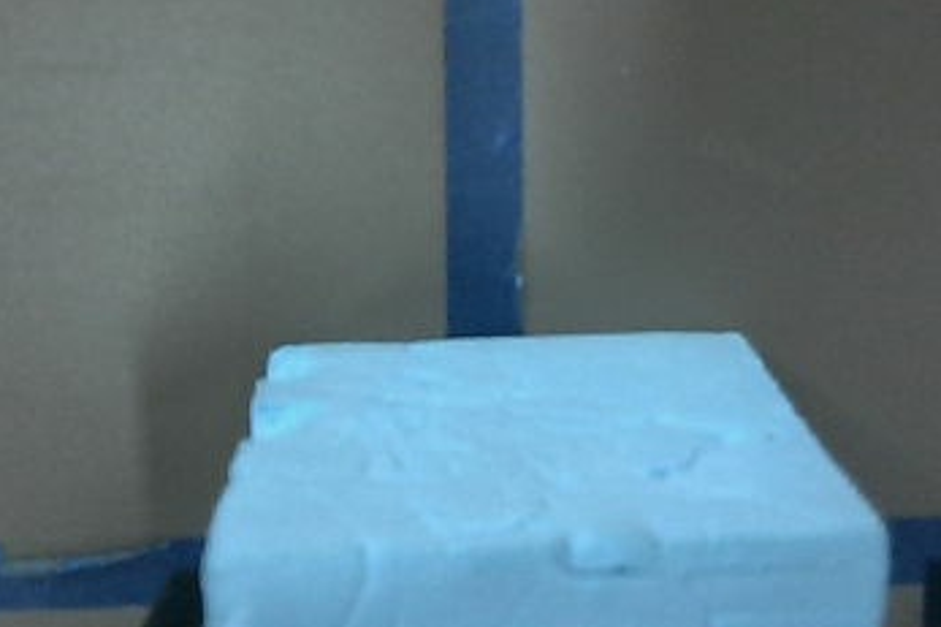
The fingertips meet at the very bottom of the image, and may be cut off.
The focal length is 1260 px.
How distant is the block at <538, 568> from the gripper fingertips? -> 6 cm
